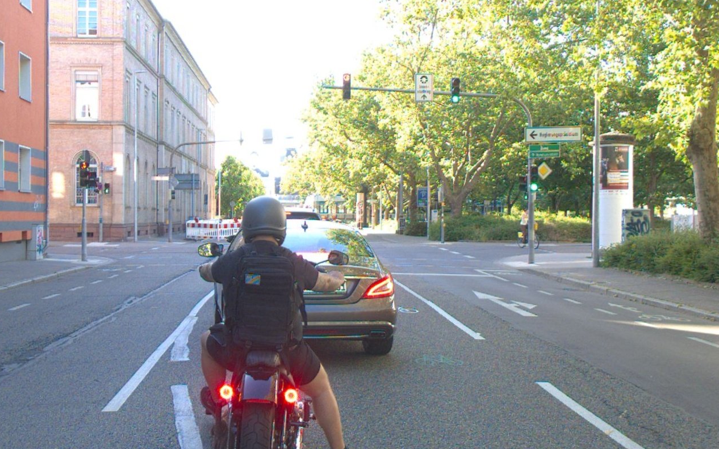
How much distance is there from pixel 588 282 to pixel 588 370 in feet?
42.5

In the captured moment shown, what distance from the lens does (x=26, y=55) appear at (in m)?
28.3

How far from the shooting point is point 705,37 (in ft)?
63.6

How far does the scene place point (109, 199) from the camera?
47511mm

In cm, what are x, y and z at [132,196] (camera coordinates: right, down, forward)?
(-1261, -147, 5029)

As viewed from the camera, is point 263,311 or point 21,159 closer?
point 263,311

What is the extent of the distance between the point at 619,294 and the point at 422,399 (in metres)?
13.1

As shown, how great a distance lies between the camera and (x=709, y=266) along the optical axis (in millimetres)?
20537

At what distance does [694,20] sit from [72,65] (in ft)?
114

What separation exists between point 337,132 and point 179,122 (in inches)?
549

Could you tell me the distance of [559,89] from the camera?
51.8m

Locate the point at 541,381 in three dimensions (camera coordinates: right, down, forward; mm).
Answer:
(1695, 1397, 8677)

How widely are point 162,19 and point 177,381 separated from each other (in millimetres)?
53029

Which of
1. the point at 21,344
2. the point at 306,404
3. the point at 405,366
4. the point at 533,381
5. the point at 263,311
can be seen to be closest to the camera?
the point at 306,404

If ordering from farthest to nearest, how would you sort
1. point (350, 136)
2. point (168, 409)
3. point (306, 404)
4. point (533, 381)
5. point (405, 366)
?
point (350, 136) > point (405, 366) > point (533, 381) > point (168, 409) > point (306, 404)

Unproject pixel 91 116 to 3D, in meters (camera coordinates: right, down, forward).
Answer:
(-15.82, -6.06, 53.26)

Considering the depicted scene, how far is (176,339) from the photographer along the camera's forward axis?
11.2 m

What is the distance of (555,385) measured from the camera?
338 inches

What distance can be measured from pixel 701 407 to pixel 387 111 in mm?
53638

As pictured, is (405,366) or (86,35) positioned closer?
(405,366)

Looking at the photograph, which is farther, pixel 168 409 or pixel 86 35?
pixel 86 35

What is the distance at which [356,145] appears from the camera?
72.6 m

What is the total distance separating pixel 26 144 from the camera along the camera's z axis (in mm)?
28370
